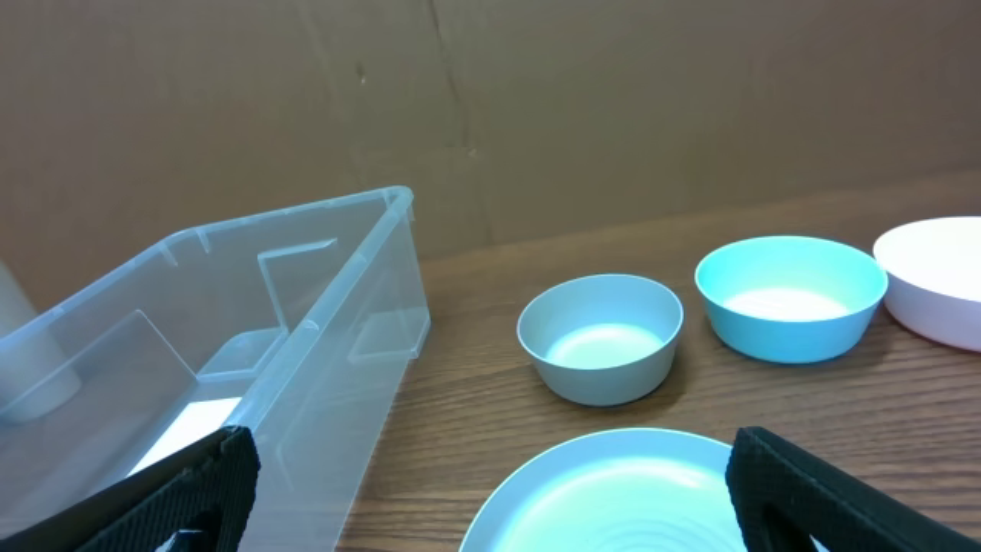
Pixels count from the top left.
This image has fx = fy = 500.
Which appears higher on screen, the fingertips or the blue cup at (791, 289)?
the blue cup at (791, 289)

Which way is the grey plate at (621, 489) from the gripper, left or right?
right

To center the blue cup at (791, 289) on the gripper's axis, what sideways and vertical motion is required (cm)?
right: 25.0; down: 10.9

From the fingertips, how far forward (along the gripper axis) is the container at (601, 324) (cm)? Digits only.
29.9

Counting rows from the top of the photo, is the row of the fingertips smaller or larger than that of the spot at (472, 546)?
smaller

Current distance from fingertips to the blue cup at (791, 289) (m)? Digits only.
0.402

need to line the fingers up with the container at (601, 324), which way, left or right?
right

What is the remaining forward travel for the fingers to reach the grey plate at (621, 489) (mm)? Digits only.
137

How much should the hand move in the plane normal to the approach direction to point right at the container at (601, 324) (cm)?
right: 9.7; down: 14.5

